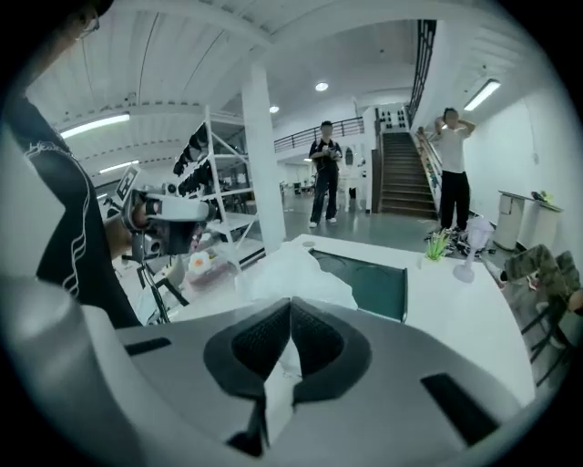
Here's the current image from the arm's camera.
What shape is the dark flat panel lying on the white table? It is roughly rectangular.
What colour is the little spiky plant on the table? Bright green
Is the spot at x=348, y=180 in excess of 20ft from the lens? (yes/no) no
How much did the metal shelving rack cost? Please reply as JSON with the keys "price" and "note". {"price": null, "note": "The price of the shelving rack can't be told from the photo."}
